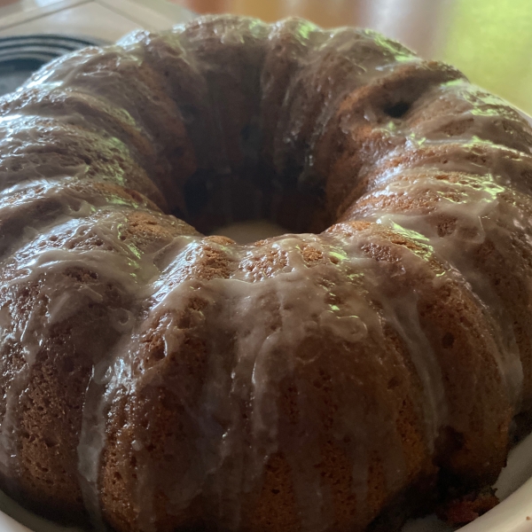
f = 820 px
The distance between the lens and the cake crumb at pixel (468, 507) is 314 mm.
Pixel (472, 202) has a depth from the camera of 331 mm.
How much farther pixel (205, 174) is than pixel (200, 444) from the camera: 146 mm.
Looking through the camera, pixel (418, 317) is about 308 mm away.
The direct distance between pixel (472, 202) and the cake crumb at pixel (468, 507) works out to 119 mm.
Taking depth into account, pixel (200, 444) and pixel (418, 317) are 93 mm apart.
